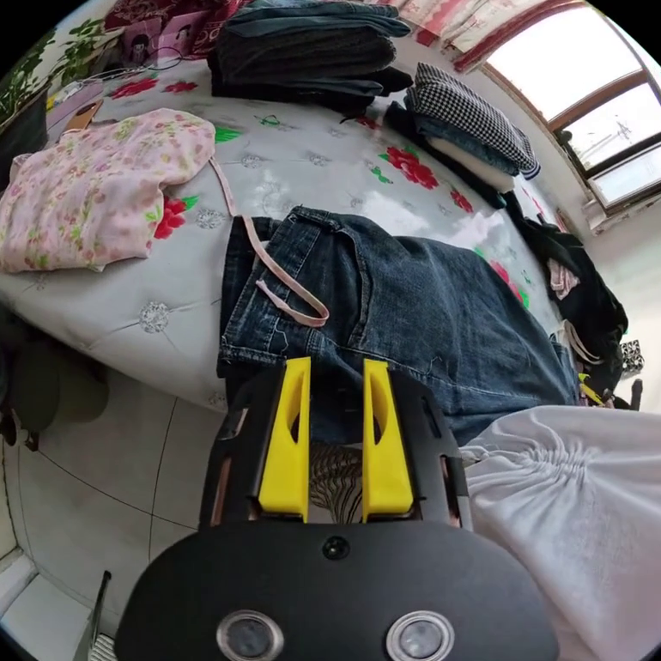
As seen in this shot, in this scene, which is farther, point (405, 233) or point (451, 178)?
point (451, 178)

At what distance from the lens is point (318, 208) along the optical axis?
395 millimetres

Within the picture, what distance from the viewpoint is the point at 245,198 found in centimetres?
35.0

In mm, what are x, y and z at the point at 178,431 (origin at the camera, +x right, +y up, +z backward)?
(-725, -451, -939)

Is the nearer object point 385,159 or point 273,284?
point 273,284

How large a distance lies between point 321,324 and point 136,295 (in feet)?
0.779

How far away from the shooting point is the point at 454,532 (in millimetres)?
41

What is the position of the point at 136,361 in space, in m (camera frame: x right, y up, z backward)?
(-0.240, -0.031, -0.242)

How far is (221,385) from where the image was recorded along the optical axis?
26.7 centimetres

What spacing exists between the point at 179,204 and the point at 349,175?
1.095 ft

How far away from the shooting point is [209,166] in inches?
13.61

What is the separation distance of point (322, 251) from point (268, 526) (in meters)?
0.284

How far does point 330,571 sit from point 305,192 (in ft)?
1.547

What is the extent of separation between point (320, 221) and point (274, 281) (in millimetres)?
108

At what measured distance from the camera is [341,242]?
0.299 meters

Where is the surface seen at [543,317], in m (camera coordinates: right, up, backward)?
(0.753, 0.072, -0.653)

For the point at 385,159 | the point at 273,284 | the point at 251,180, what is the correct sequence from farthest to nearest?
the point at 385,159
the point at 251,180
the point at 273,284

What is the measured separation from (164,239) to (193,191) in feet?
0.350

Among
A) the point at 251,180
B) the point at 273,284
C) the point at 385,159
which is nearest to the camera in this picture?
the point at 273,284

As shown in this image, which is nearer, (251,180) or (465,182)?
(251,180)

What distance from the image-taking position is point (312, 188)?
0.407 meters

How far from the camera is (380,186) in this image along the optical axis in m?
0.484

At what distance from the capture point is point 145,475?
810 mm
